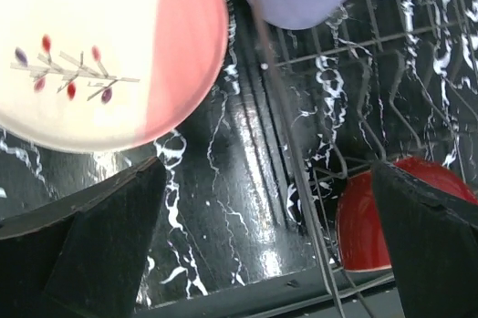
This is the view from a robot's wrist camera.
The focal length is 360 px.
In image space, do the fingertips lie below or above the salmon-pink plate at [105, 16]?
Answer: below
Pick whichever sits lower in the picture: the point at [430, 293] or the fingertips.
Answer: the point at [430, 293]
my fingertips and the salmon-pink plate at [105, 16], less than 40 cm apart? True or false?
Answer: true
